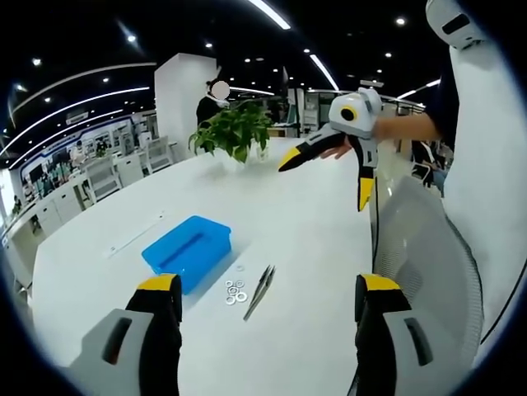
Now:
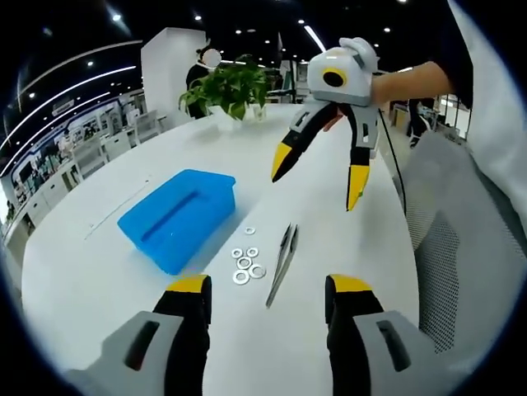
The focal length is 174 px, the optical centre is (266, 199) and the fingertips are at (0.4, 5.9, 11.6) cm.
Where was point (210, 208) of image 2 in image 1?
[211, 248]
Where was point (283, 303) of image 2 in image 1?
[256, 319]
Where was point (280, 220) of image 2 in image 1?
[264, 260]
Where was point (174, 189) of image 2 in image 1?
[184, 230]
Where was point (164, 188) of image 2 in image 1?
[177, 230]
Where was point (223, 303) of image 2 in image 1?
[214, 319]
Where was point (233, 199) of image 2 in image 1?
[229, 243]
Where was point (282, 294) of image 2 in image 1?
[257, 314]
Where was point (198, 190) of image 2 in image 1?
[203, 232]
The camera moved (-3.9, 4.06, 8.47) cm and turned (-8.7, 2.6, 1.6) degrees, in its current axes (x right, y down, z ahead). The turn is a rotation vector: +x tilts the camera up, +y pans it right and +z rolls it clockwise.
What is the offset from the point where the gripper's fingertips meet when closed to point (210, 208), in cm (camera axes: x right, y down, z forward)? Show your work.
In image 1: (211, 248)
Lens distortion: too large to triangulate
Estimated depth ≈ 22.3 cm
Right of the camera ≈ -7.5 cm
Down from the camera ≈ 1.2 cm
Offset = (right, down, depth) - fingertips = (-7.5, 1.2, 22.3) - (0.4, 5.9, 11.6) = (-7.9, -4.7, 10.7) cm
Between the fingers? no
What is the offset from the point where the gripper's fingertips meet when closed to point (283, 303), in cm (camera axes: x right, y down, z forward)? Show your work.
In image 1: (256, 319)
Lens distortion: too large to triangulate
Estimated depth ≈ 15.4 cm
Right of the camera ≈ 1.7 cm
Down from the camera ≈ 10.6 cm
Offset = (right, down, depth) - fingertips = (1.7, 10.6, 15.4) - (0.4, 5.9, 11.6) = (1.3, 4.7, 3.8) cm
Between the fingers? no
